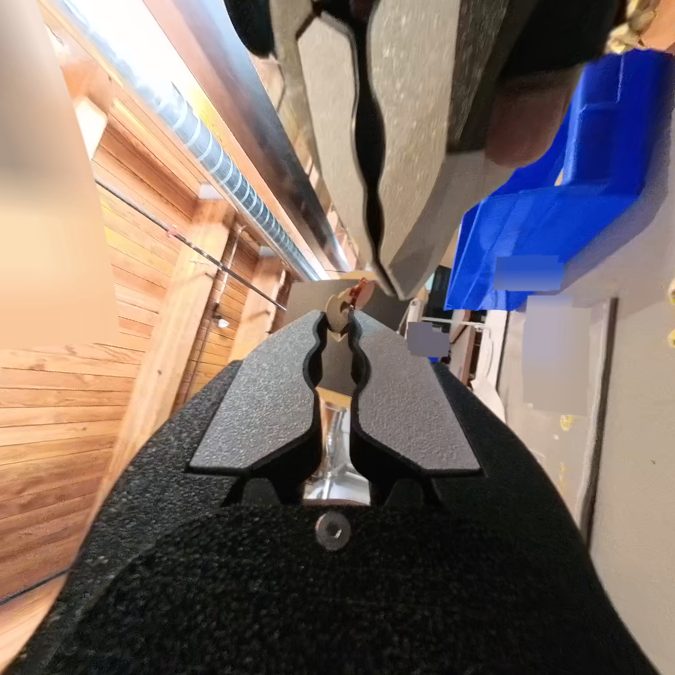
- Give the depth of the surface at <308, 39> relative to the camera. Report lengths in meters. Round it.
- about 0.09 m
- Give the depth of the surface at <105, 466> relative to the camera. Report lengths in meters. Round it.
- about 2.58 m
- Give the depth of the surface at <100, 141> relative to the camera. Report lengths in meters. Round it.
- about 2.08 m
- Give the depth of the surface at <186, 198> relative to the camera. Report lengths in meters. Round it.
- about 2.85 m
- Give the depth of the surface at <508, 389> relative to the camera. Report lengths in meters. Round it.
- about 0.40 m
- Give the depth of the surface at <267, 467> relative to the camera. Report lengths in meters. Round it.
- about 0.06 m
